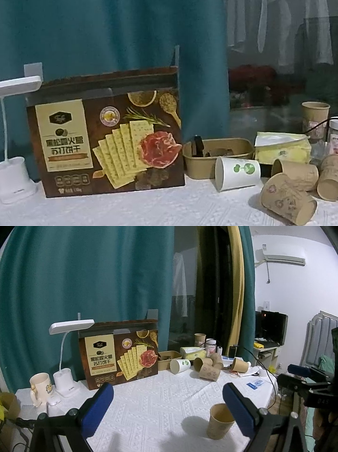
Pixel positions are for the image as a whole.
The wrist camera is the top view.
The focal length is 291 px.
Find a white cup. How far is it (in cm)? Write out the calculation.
Pixel: (238, 173)
Endpoints: (237, 158), (237, 188)
Span in pixels = 188 − 158 = 30 px
True span ≈ 6.1 cm
Distance = focal length × true span / span in pixels = 291 × 6.1 / 30 = 59.2 cm
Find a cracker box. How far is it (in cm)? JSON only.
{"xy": [110, 137], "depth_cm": 57.3}
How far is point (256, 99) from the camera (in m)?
1.149
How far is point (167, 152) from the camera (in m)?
0.608
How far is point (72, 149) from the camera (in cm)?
56.6
